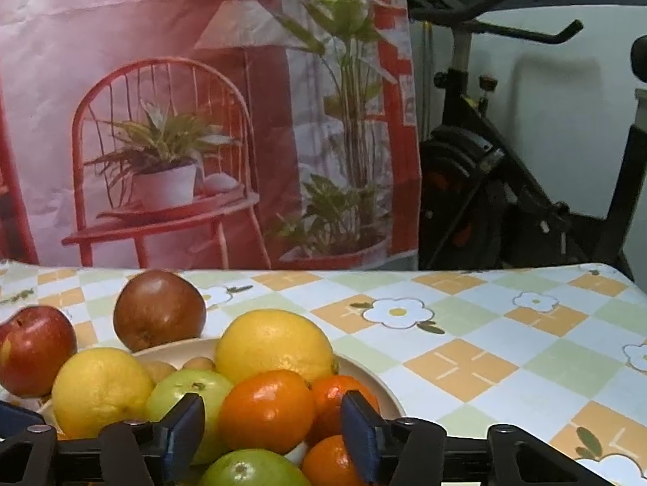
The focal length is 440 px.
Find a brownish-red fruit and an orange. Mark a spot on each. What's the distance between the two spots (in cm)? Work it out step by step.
Brownish-red fruit: pixel (160, 307), depth ≈ 28.8 cm
Orange: pixel (268, 411), depth ≈ 16.6 cm
Offset in the image plane ≈ 8.2 cm
Depth offset = 28.8 − 16.6 = 12.2 cm
Distance = √(offset in the image plane² + depth offset²) = √(8.2² + 12.2²) = 14.7 cm
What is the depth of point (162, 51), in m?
0.807
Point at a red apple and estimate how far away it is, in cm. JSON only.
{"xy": [26, 352], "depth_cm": 24.8}
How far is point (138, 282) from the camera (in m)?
0.301
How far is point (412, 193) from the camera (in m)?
1.197
